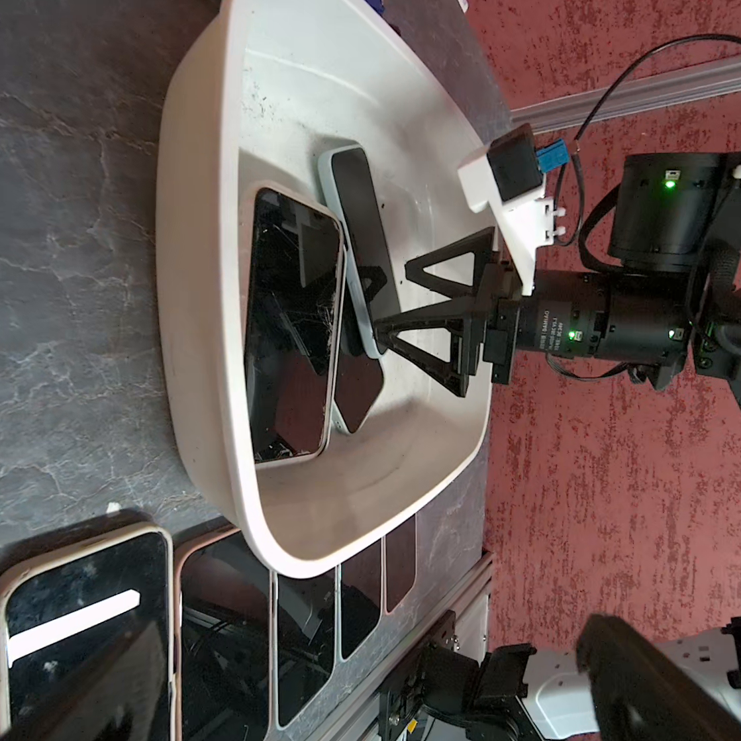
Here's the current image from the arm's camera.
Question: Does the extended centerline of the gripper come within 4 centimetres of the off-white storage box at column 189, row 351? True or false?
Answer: false

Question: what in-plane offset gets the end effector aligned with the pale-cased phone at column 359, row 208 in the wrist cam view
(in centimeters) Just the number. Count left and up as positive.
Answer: 1.1, 4.7

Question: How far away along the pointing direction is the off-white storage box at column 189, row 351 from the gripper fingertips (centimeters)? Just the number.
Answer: 11.3

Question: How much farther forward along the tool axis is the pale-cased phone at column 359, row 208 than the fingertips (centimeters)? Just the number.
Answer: 31.4

